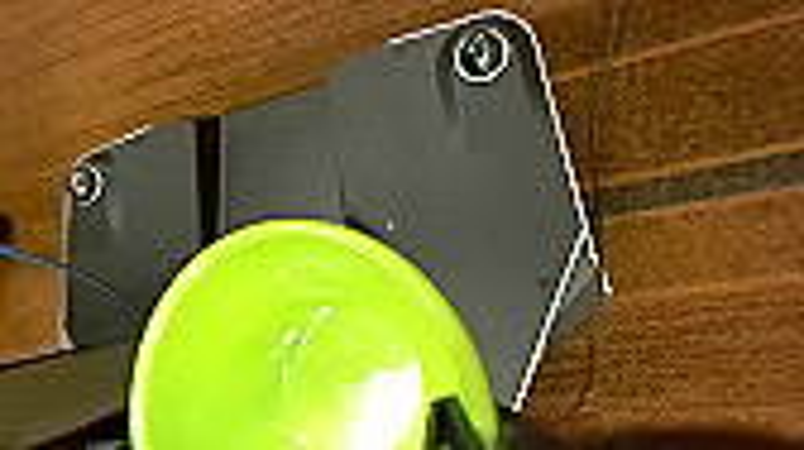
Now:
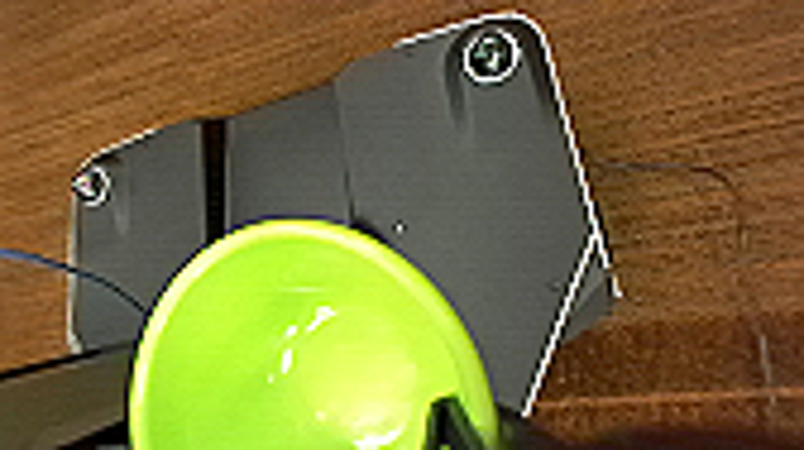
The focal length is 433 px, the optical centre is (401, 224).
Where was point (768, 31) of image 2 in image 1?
out of view
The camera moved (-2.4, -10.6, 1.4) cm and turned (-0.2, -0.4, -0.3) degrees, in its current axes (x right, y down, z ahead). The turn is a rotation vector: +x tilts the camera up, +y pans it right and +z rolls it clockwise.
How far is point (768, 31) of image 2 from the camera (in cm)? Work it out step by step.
Match in image 1: out of view, so can't triangulate
Depth ≈ 54.9 cm
